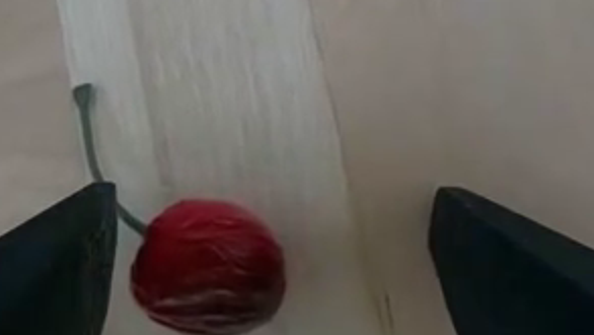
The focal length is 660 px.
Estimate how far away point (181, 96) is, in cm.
11.8
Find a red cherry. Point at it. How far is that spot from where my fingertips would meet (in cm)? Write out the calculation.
Where the fingertips would meet: at (279, 212), depth ≈ 11.0 cm
Red cherry: at (207, 264), depth ≈ 10.0 cm
Ahead = object depth - fingertip depth = 10.0 - 11.0 = -1.0 cm
Right of the fingertips ≈ -1.2 cm
Down from the fingertips ≈ 0.6 cm
Total distance = √(ahead² + right² + down²) = √((-1.0)² + (-1.2)² + 0.6²) = 1.7 cm
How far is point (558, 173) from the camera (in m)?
0.11
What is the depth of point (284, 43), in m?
0.12
